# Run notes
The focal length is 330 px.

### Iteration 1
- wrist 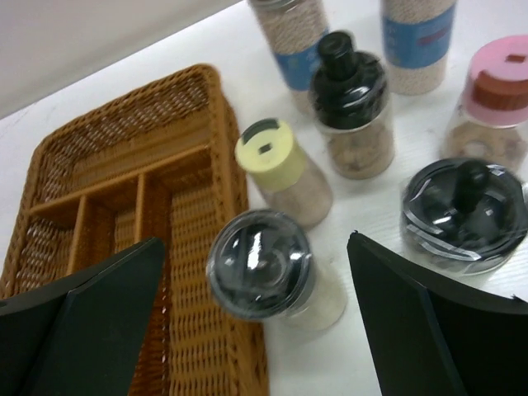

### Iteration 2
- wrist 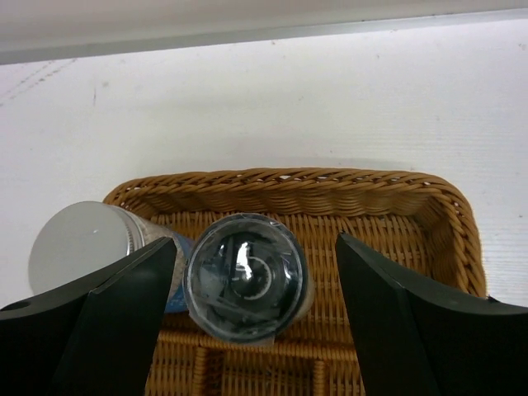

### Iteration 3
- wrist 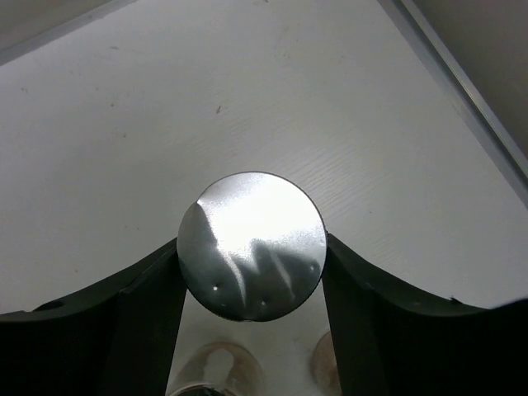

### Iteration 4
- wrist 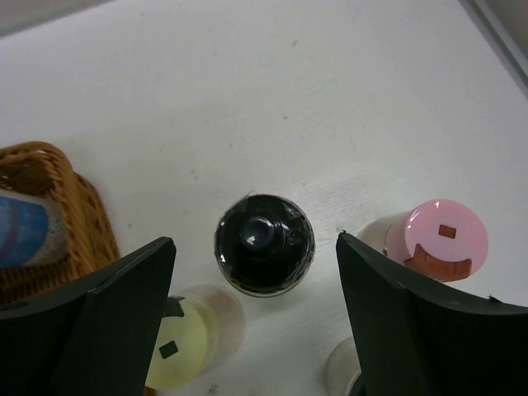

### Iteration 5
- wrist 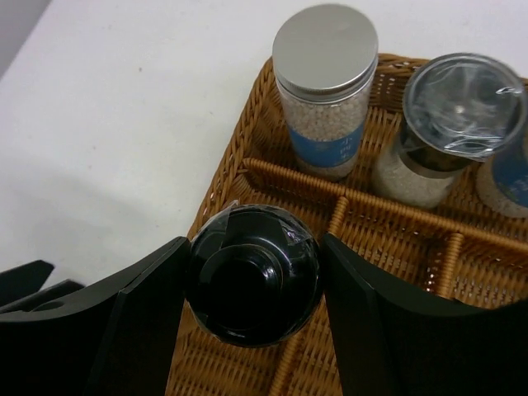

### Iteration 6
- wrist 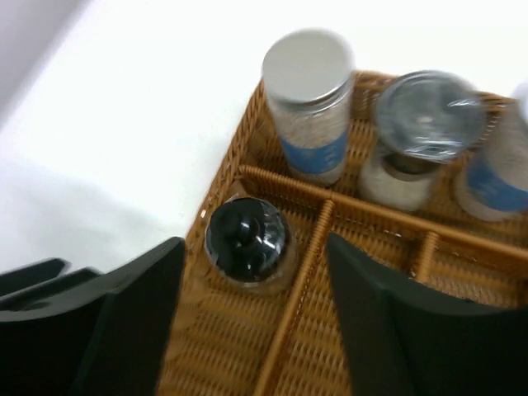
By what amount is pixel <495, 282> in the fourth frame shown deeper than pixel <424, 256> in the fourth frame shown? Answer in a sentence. Depth difference is 95 millimeters.
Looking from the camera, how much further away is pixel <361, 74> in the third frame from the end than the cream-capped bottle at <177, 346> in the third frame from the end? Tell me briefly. by 162 millimeters
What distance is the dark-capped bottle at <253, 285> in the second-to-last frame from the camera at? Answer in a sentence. I'd estimate 111 millimeters.
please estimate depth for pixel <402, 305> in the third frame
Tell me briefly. Approximately 69 millimeters.
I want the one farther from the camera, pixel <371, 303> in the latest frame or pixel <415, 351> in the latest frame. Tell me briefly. Farther: pixel <371, 303> in the latest frame
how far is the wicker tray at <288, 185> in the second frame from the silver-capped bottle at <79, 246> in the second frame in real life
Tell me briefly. Somewhere around 149 millimeters.
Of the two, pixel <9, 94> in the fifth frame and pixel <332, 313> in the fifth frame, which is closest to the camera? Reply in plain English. Pixel <332, 313> in the fifth frame, by the look of it.
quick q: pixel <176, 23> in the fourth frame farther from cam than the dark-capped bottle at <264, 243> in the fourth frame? yes
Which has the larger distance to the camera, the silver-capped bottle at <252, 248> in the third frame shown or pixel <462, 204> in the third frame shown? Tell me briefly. Pixel <462, 204> in the third frame shown, I'd say.
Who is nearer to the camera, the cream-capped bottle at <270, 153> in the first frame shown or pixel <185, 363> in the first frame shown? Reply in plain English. The cream-capped bottle at <270, 153> in the first frame shown, by the look of it.
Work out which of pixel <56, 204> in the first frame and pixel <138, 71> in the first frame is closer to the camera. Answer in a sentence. Pretty sure it's pixel <56, 204> in the first frame.
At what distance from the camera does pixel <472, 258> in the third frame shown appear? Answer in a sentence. I'd say 269 millimeters.
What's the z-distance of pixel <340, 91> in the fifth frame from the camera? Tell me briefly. Depth: 171 millimeters.
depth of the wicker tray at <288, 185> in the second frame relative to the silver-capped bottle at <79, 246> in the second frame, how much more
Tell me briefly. 94 millimeters.
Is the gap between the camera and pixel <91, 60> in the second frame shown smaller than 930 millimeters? yes
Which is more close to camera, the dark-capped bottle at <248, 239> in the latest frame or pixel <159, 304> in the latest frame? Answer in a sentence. Pixel <159, 304> in the latest frame is closest.
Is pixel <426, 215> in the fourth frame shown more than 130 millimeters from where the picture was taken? yes
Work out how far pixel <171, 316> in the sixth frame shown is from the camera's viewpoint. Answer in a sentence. Its depth is about 126 millimeters.
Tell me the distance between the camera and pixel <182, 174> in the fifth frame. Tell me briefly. Somewhere near 348 millimeters.
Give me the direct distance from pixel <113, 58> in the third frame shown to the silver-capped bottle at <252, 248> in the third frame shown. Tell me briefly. Best guess: 272 millimeters.
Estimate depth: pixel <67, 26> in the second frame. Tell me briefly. Close to 421 millimeters.
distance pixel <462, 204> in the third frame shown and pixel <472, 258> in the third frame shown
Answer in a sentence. I'd say 46 millimeters.
